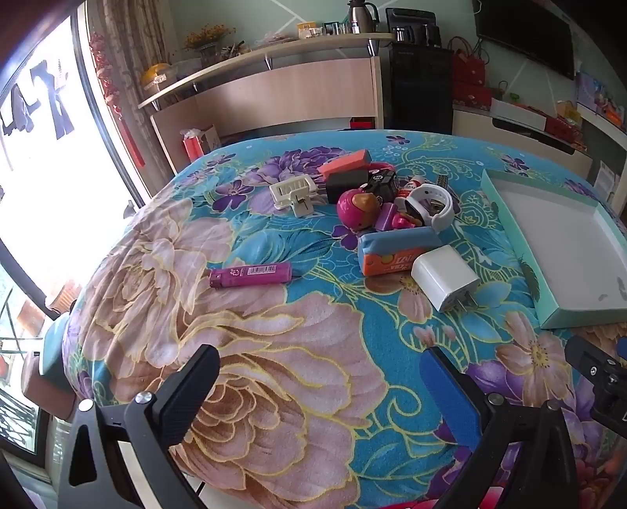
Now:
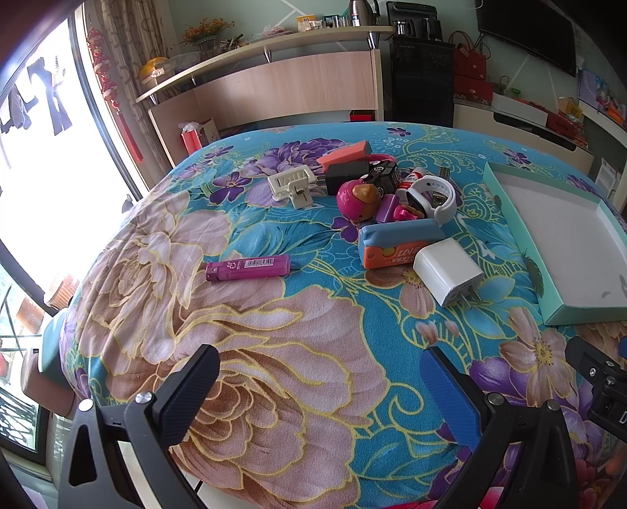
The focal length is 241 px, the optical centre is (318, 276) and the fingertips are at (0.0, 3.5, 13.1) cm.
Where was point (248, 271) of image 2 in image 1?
[251, 278]
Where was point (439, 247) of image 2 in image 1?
[437, 254]
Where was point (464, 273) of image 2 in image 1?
[461, 279]
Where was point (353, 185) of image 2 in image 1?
[353, 194]
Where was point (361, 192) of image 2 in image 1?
[360, 200]
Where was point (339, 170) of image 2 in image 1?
[339, 179]
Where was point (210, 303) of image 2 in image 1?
[214, 309]
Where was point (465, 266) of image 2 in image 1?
[462, 272]
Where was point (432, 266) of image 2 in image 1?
[429, 273]
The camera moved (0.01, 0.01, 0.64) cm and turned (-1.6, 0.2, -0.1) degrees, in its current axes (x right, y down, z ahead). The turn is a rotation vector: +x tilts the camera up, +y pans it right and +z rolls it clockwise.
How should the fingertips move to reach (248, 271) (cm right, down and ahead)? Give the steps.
Same point in image 1: (251, 278)
Lens distortion: small
Corrected for the turn = (251, 278) rotated by (1.6, -0.2, 0.1) degrees = (250, 271)
Shift in x = 250 - 248 = 2 px, too small to triangulate
Estimated depth: about 20.1 cm
Right of the camera: about -6.0 cm
Down from the camera: about -0.4 cm
Offset = (right, down, depth) - fingertips = (-6.0, -0.4, 20.1) - (0.0, 3.5, 13.1) = (-6.0, -3.9, 7.0) cm
Would the fingertips close on that exact spot? no
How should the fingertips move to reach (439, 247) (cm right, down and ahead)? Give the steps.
Same point in image 1: (437, 254)
Lens distortion: small
Corrected for the turn = (437, 254) rotated by (1.6, -0.2, 0.1) degrees = (436, 247)
Shift in x = 436 - 439 = -3 px, too small to triangulate
Estimated depth: about 16.8 cm
Right of the camera: about 9.4 cm
Down from the camera: about -2.2 cm
Offset = (right, down, depth) - fingertips = (9.4, -2.2, 16.8) - (0.0, 3.5, 13.1) = (9.4, -5.7, 3.7) cm
Would the fingertips close on that exact spot? no
